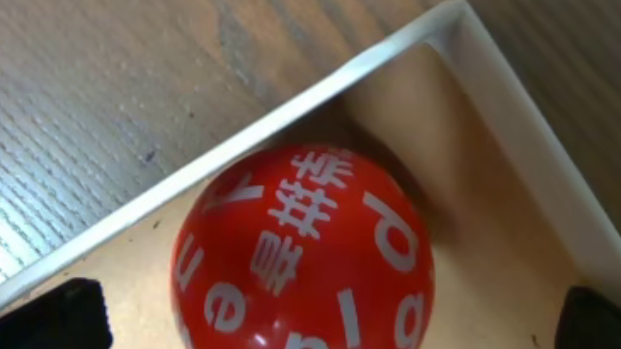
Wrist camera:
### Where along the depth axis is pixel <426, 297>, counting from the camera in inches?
5.0 inches

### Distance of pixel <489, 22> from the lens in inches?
7.1 inches

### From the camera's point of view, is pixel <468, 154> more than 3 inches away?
yes

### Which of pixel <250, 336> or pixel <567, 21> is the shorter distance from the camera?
pixel <250, 336>

